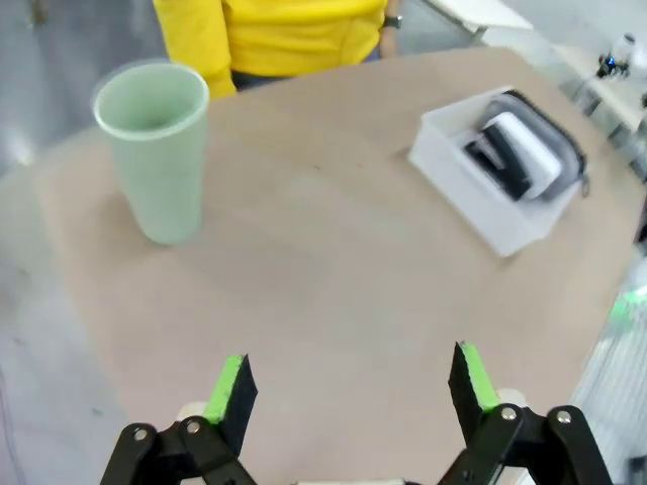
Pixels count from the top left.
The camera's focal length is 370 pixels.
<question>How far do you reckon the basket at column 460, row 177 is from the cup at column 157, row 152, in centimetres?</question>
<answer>35.9 centimetres</answer>
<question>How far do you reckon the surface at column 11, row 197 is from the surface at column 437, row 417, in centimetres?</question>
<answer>55.2 centimetres</answer>
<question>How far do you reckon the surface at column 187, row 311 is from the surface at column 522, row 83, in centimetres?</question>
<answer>89.7 centimetres</answer>
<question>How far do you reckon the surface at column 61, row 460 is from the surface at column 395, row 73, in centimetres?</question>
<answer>74.5 centimetres</answer>
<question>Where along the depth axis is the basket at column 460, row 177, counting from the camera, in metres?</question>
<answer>0.441 metres</answer>
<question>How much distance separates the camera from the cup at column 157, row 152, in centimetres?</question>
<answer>23.0 centimetres</answer>
